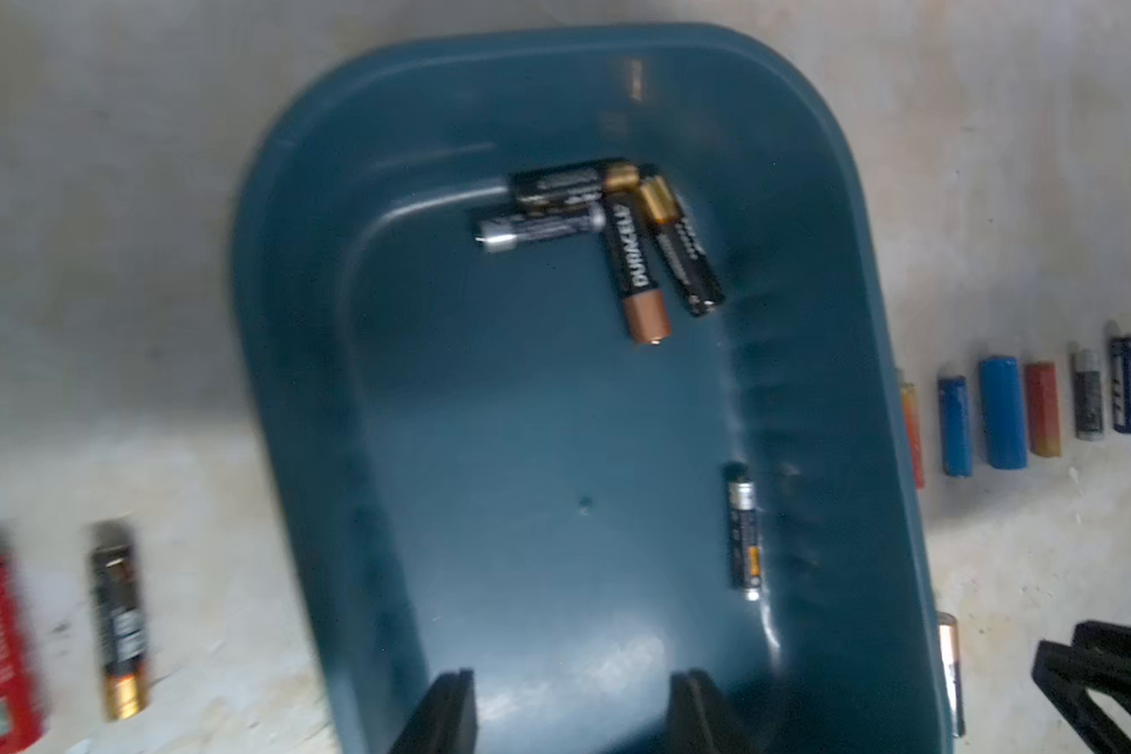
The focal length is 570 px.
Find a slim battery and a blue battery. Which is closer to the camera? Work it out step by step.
Slim battery: pixel (626, 244), depth: about 19.7 cm
Blue battery: pixel (1000, 368), depth: about 25.4 cm
Compare the depths: 19.7 < 25.4
Answer: slim battery
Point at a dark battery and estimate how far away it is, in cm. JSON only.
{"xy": [122, 626], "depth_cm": 15.2}
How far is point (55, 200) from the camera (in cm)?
15.6
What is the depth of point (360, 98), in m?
0.13
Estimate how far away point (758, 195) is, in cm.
19.0
